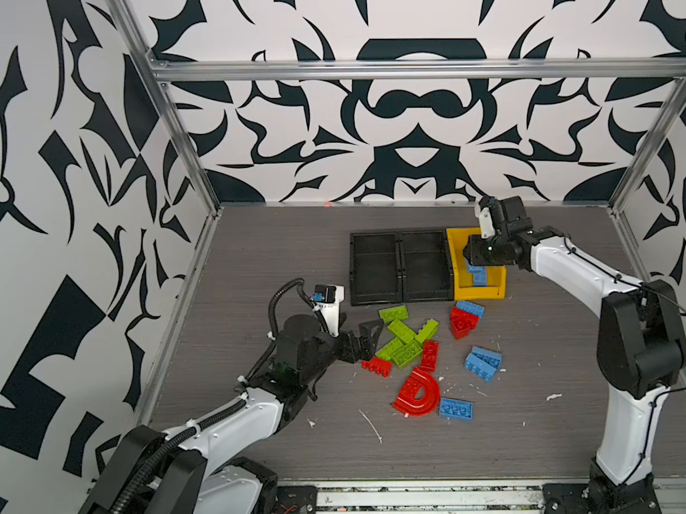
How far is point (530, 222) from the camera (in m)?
0.787
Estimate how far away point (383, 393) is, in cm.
89.8
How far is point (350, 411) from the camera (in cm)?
87.2
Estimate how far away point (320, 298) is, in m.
0.757
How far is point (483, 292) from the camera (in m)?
1.005
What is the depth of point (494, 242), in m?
0.852
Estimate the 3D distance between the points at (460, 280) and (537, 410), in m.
0.315
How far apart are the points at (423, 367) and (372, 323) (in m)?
0.202
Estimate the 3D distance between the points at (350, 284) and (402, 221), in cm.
35.6
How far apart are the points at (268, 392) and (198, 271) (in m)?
0.629
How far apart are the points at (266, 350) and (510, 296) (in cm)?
60.7
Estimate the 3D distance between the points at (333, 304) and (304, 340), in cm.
11.9
